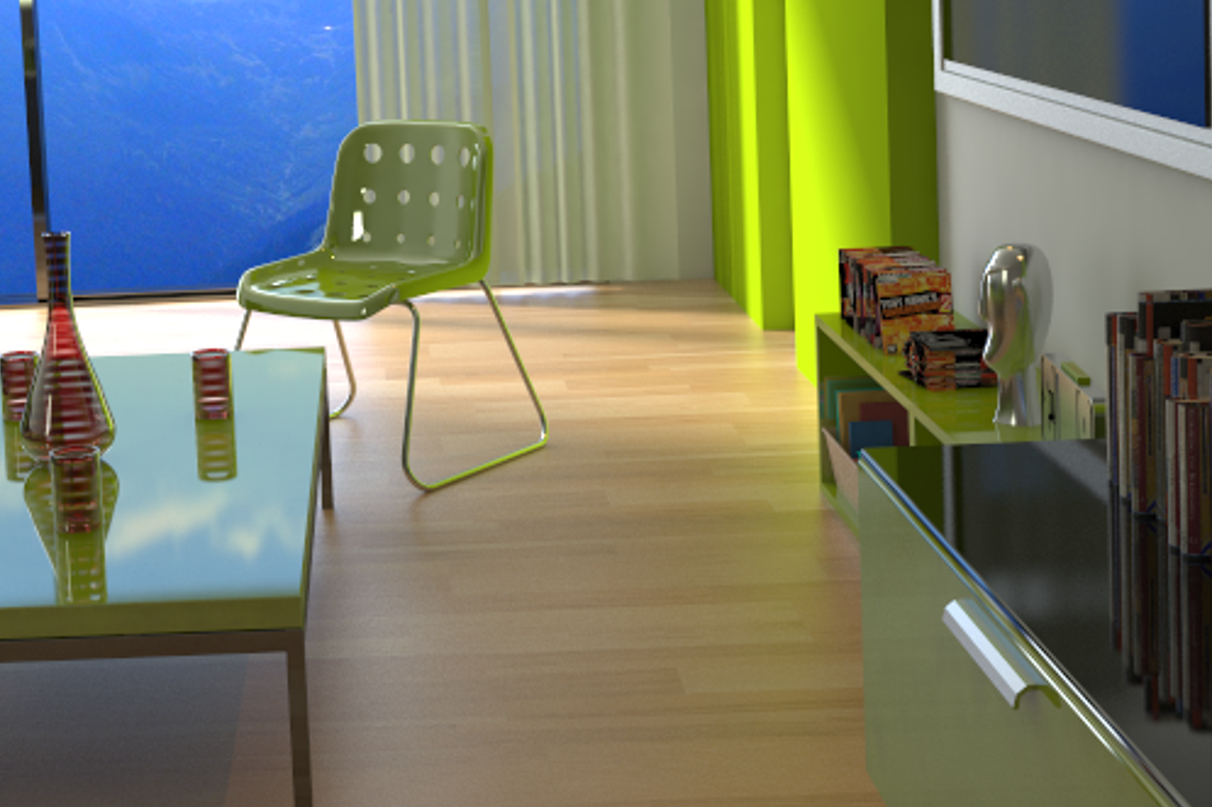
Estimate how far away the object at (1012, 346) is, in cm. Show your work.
Edges: (1015, 243), (1015, 427)
Actual size ≈ 30.3 cm
Size in pixels = 427 − 243 = 184 px
Focal length ≈ 2160 px
Distance = focal length × actual size ÷ size in pixels = 2160 × 30.3 ÷ 184 = 355.7 cm
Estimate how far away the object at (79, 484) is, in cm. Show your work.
Edges: (74, 446), (79, 533)
Actual size ≈ 13.4 cm
Size in pixels = √((79 − 74)² + (533 − 446)²) = 87 px
Distance = focal length × actual size ÷ size in pixels = 2160 × 13.4 ÷ 87 = 332.7 cm
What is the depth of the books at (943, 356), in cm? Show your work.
Edges: (904, 372), (994, 372)
Actual size ≈ 16.2 cm
Size in pixels = 994 − 904 = 90 px
Distance = focal length × actual size ÷ size in pixels = 2160 × 16.2 ÷ 90 = 388.8 cm
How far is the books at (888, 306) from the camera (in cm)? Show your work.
Edges: (840, 299), (952, 299)
Actual size ≈ 22.1 cm
Size in pixels = 952 − 840 = 112 px
Distance = focal length × actual size ÷ size in pixels = 2160 × 22.1 ÷ 112 = 426.2 cm
